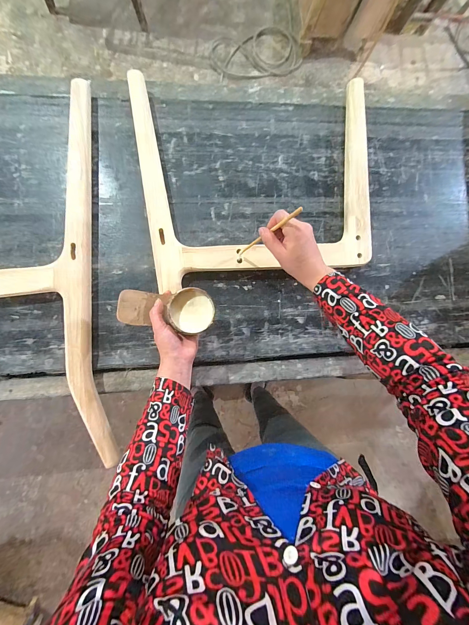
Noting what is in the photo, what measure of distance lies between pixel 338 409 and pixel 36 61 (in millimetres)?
2261

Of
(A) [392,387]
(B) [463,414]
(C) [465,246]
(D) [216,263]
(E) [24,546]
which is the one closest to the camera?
(B) [463,414]

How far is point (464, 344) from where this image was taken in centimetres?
62.0

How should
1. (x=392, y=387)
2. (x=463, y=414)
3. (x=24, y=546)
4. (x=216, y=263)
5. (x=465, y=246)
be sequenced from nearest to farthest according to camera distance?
(x=463, y=414)
(x=392, y=387)
(x=216, y=263)
(x=465, y=246)
(x=24, y=546)

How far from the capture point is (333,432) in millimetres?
1322

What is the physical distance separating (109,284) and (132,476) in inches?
14.57

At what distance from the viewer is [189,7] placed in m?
1.241

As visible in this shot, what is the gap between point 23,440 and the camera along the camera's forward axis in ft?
3.806

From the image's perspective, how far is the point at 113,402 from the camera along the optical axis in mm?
1147

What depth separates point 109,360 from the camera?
536 millimetres

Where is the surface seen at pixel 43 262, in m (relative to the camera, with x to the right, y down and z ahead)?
(-0.397, -0.104, 0.531)

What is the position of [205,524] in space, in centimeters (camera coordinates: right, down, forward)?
(-2.6, 19.2, 23.2)

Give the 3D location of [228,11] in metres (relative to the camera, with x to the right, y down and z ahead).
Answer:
(-0.031, -1.506, 1.277)

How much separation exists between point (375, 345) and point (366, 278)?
0.320m

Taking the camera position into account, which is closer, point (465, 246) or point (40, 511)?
point (465, 246)

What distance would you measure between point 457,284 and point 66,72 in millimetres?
1818

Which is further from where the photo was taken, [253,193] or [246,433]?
[246,433]

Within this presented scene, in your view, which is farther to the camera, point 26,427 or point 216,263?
point 26,427

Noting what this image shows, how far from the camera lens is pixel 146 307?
46.2cm

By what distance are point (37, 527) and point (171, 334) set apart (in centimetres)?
137.5

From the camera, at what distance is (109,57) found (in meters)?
1.259

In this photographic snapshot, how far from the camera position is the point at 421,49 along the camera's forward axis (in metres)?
1.390

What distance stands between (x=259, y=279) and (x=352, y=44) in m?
1.584
